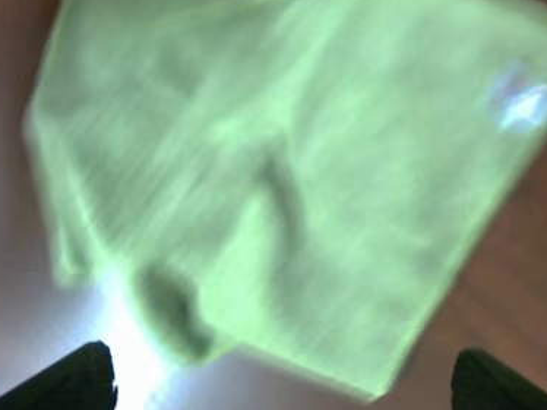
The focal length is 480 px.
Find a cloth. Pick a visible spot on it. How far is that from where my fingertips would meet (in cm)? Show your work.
Where the fingertips would meet: pixel (278, 381), depth ~ 9.5 cm
Cloth: pixel (302, 100), depth ~ 28.5 cm
Forward = object depth - fingertip depth = 28.5 - 9.5 = 19.0 cm
Right of the fingertips ~ 1.4 cm
Down from the fingertips ~ -9.9 cm
Total distance = sqrt(forward**2 + right**2 + down**2) = sqrt(19.0**2 + 1.4**2 + (-9.9)**2) = 21.5 cm
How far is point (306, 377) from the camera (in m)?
0.291
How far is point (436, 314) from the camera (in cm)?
27.7
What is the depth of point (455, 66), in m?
0.270
